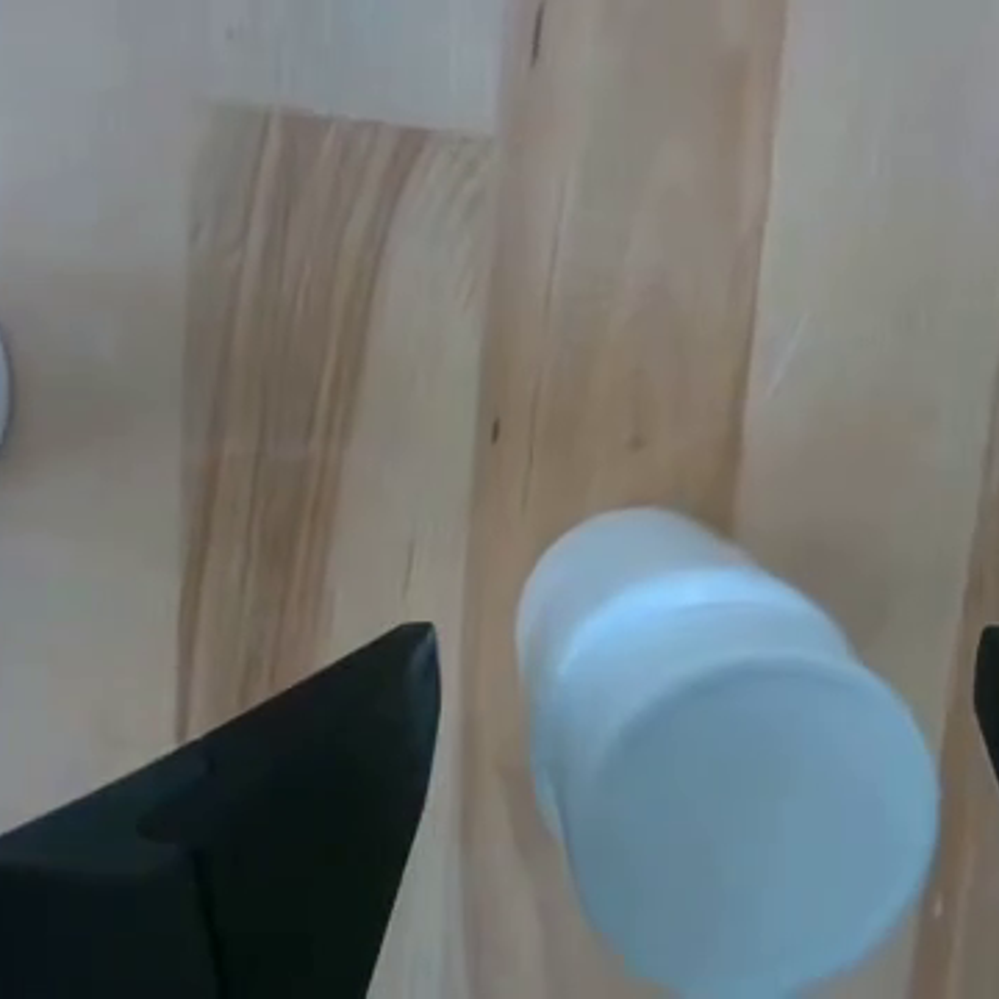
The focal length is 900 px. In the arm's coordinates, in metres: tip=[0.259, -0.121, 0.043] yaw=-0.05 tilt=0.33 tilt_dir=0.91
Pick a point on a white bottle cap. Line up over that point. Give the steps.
White bottle cap: at (731, 761)
Going straight down, the gripper lands at: (714, 665)
Error right in the picture ≈ -0.007 m
Error up in the picture ≈ 0.000 m
Picture right, in the arm's axes = (cos(yaw), sin(yaw)) = (cos(-0.05), sin(-0.05)) = (0.999, -0.050)
Picture up, in the arm's axes = (-sin(yaw), cos(yaw)) = (0.050, 0.999)
Move = error right · picture right + error up · picture up = -0.007 · (0.999, -0.050) + 0.000 · (0.050, 0.999) = (-0.007, 0.000) m
Goal = tip + move = (0.259, -0.121) + (-0.007, 0.000) = (0.252, -0.121) m
Distance to move = √((-0.007)² + 0.000²) = 0.007 m
Lined up before the move (within 0.02 m)? 0.007 < 0.02, so yes
